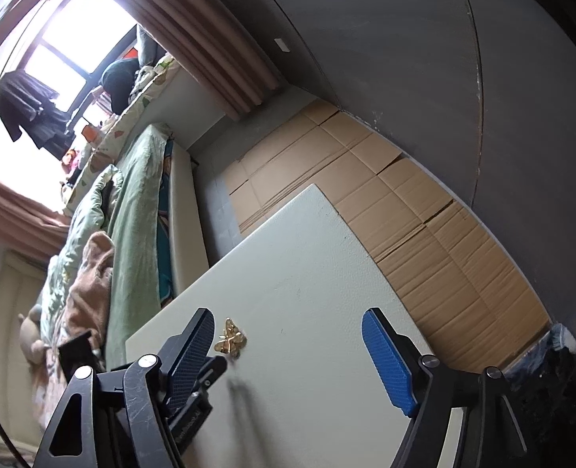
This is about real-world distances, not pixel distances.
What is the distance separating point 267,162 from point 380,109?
0.594 metres

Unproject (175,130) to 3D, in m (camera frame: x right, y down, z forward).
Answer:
(-0.750, -0.708, 1.416)

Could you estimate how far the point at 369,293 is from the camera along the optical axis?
0.604ft

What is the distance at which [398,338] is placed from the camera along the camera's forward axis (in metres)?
0.083

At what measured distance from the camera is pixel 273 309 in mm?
228

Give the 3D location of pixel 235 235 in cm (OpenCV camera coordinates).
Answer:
(-22.0, 0.5, 100.1)

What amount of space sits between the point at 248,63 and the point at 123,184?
39.25 inches

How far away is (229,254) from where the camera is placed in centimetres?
29.7

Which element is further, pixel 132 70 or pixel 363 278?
pixel 132 70

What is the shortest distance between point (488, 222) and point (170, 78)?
1694 mm

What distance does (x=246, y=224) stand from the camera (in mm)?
993

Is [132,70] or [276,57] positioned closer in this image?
[276,57]

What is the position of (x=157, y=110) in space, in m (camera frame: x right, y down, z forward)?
(-0.835, -0.814, 1.260)

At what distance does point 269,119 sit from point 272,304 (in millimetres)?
1318

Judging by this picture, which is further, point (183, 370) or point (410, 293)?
point (410, 293)

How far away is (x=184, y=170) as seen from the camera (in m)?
1.204

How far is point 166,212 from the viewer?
0.848 m

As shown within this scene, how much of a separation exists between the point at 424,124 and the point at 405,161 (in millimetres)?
213

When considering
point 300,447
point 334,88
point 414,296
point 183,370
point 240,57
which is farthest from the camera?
point 240,57

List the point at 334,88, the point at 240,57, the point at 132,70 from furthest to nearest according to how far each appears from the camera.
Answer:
the point at 132,70 → the point at 240,57 → the point at 334,88

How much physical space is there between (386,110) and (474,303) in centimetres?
60.5

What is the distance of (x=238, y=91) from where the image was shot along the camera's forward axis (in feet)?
4.214

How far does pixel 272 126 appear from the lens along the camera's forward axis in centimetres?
125.4
